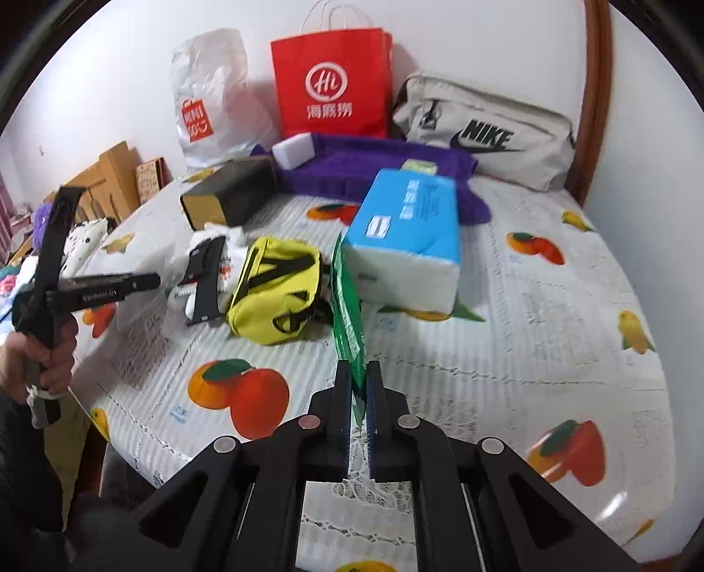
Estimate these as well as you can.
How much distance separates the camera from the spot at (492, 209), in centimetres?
Roughly 33.3 cm.
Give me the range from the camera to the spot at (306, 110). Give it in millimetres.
457 mm.
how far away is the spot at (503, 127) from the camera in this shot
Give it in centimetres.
35.9 cm, roughly.
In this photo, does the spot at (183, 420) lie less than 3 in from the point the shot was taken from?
nope
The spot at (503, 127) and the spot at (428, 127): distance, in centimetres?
Looks like 14.0 cm.
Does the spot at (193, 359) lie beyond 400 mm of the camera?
nope
